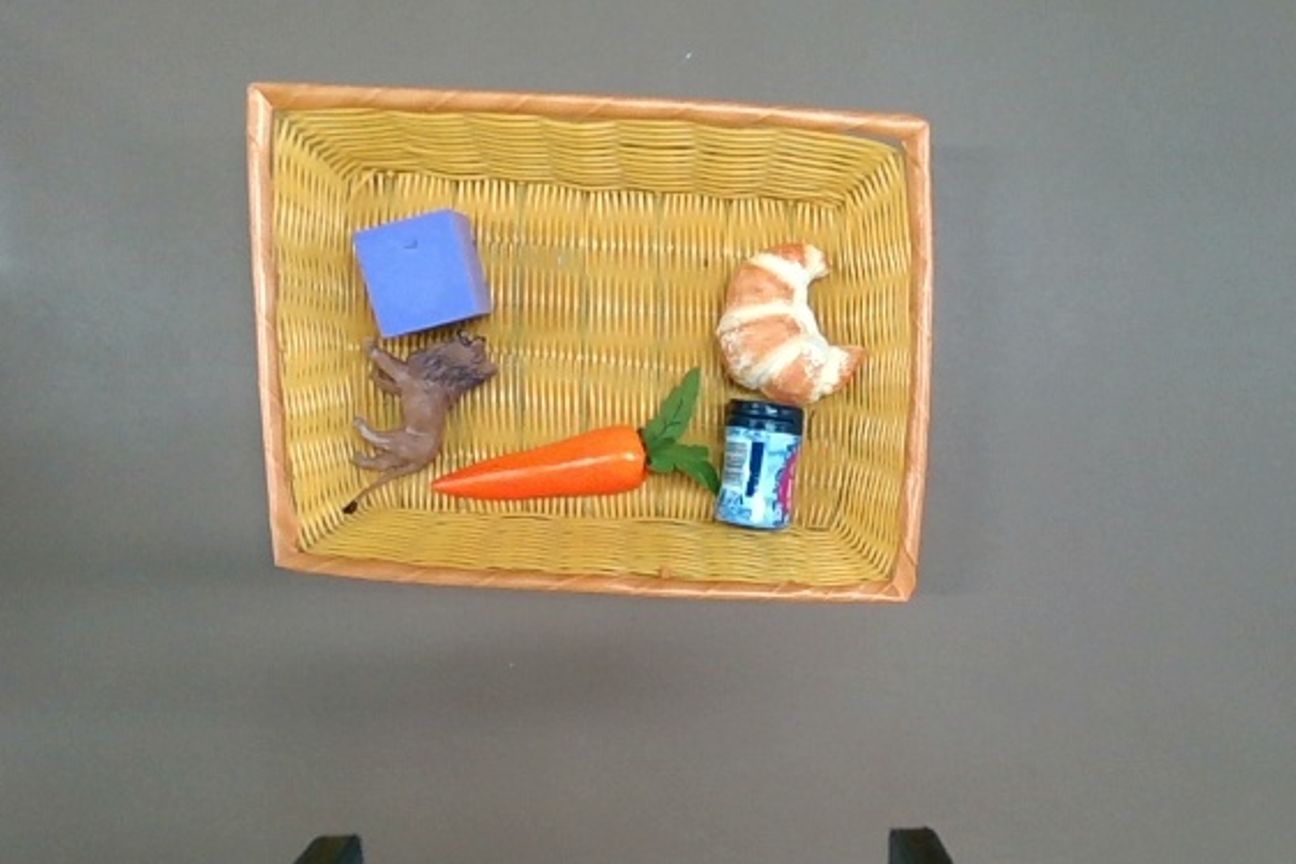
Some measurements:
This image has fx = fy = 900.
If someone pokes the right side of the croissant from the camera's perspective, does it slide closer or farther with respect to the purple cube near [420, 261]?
closer
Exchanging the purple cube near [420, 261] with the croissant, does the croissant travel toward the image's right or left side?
left
